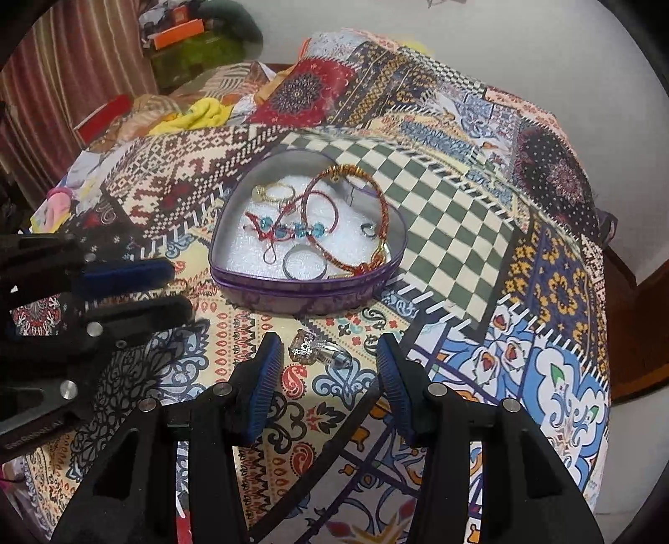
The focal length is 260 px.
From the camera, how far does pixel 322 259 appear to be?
12.8 centimetres

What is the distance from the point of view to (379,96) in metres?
0.392

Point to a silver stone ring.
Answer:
(317, 350)

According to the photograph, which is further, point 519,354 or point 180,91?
point 180,91

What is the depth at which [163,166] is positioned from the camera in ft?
0.667

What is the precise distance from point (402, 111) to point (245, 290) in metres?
0.414

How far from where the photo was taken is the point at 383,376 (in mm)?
107

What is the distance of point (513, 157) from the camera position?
356mm

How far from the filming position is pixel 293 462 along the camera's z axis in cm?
9.2

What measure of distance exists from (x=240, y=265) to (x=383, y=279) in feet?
0.228

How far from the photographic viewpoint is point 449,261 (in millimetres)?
156

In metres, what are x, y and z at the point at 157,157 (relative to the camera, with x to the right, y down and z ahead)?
(-0.179, -0.126, 0.209)

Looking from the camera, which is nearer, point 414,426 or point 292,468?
point 414,426

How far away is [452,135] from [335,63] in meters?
0.294

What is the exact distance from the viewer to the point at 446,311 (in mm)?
142

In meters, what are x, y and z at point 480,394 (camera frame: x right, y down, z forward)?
(0.087, 0.067, 0.116)

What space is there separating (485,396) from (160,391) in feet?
0.572

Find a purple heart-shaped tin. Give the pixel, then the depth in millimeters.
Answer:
(300, 293), 112 millimeters

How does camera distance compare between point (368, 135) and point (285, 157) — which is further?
point (368, 135)
